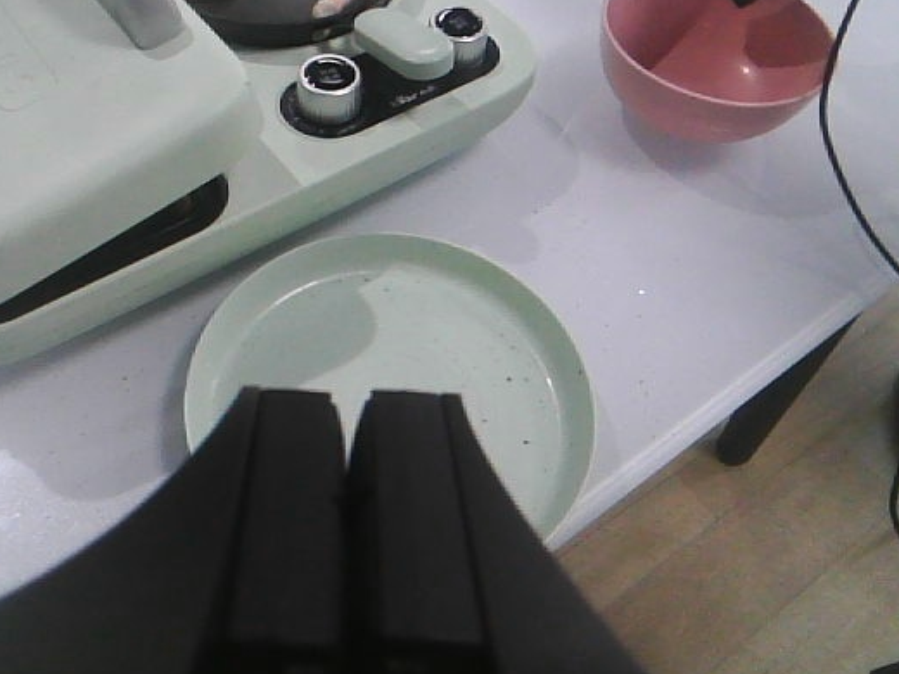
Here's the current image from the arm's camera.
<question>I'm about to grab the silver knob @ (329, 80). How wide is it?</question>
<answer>About 3.1 centimeters</answer>
